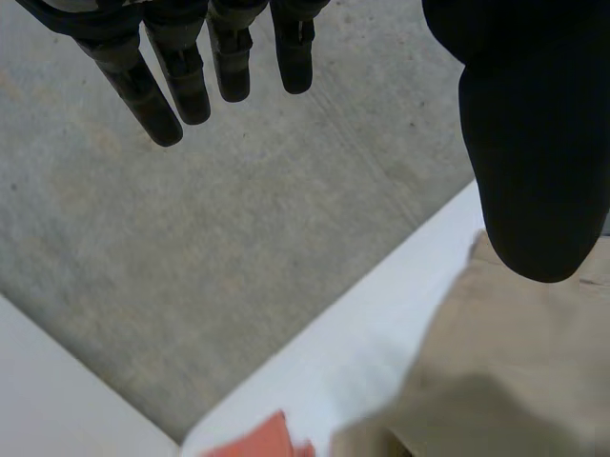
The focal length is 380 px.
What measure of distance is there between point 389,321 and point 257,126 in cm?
35.8

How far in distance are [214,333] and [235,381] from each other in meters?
0.098

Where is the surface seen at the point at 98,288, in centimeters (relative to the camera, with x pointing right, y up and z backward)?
(-32.8, -8.9, -58.8)

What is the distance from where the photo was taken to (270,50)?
58.0 centimetres

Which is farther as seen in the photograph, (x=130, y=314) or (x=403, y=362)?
(x=130, y=314)

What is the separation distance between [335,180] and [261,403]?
37.3cm

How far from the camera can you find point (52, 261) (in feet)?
1.866

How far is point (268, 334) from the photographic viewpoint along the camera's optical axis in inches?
25.83

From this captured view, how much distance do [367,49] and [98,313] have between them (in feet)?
2.005

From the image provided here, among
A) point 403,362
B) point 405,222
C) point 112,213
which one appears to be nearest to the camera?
point 403,362

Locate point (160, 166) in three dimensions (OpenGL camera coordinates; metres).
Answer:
(-0.224, 0.101, -0.576)

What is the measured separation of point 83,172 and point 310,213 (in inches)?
13.95

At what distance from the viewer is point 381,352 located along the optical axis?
470 millimetres

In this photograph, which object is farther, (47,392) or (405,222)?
(405,222)

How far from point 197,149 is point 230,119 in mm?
70

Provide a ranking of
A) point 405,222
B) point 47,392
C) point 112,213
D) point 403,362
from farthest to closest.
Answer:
point 405,222 → point 112,213 → point 47,392 → point 403,362

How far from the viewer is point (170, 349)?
627 millimetres

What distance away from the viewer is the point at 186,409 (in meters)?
0.649

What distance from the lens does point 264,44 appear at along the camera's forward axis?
577mm

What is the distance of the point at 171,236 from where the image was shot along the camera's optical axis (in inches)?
23.49

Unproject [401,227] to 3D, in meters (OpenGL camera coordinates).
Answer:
(0.172, 0.008, -0.674)

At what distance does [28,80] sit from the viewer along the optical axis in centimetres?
52.1

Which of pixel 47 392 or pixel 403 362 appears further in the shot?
pixel 47 392
